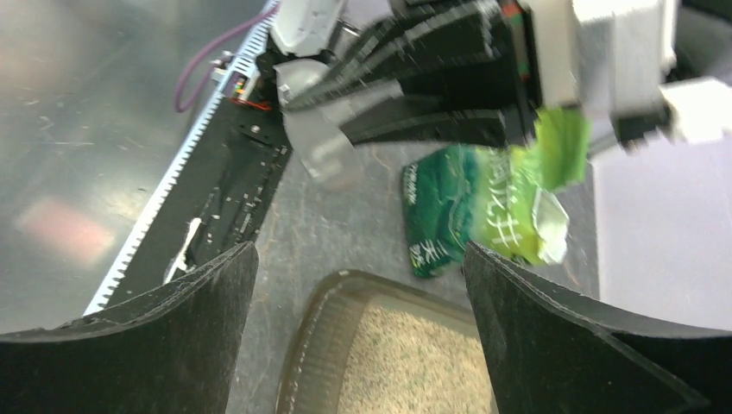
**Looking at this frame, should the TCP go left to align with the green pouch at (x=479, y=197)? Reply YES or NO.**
NO.

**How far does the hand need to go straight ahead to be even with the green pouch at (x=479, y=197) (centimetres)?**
25.6 centimetres.

